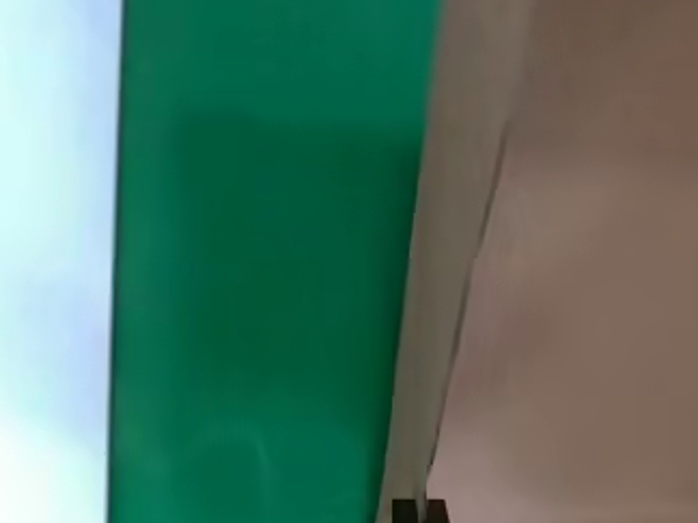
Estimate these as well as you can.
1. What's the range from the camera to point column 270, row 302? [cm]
25.7 cm
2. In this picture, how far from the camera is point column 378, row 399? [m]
0.268 m
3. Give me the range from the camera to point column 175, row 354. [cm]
24.8 cm
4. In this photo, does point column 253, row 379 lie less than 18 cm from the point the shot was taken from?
no
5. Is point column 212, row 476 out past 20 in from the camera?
no
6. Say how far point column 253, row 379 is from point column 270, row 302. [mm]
24 mm
